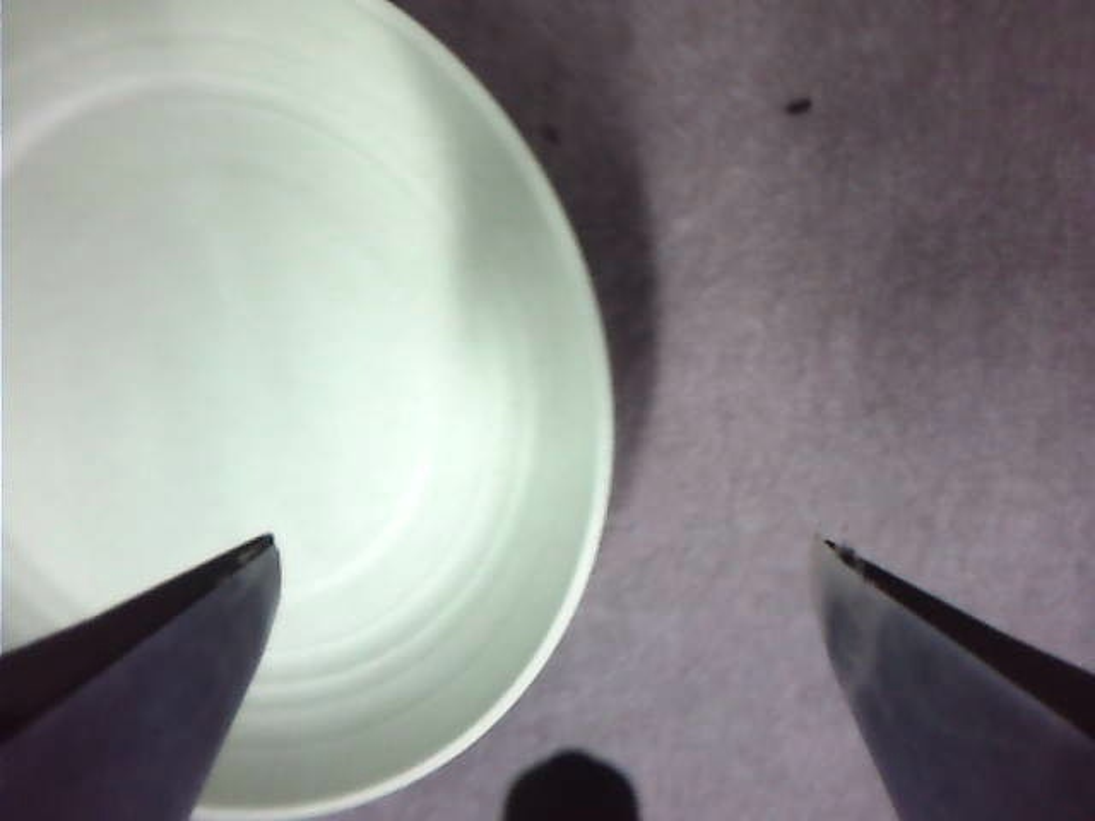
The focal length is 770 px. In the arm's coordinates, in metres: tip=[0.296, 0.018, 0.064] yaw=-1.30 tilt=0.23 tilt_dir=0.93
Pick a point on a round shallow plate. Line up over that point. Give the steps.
Round shallow plate: pixel (301, 317)
Going straight down, the gripper lands at: (586, 487)
Error right in the picture ~ -0.074 m
Error up in the picture ~ 0.036 m
Picture right, in the arm's axes = (cos(yaw), sin(yaw)) = (cos(-1.30), sin(-1.30)) = (0.267, -0.964)
Picture up, in the arm's axes = (-sin(yaw), cos(yaw)) = (0.964, 0.267)
Move = error right * picture right + error up * picture up = -0.074 * (0.267, -0.964) + 0.036 * (0.964, 0.267) = (0.015, 0.081) m
New position = tip + move = (0.296, 0.018) + (0.015, 0.081) = (0.311, 0.099) m
Length of the move = sqrt(0.015**2 + 0.081**2) = 0.082 m
Already lined up (within 0.02 m)? 0.082 >= 0.02, so no
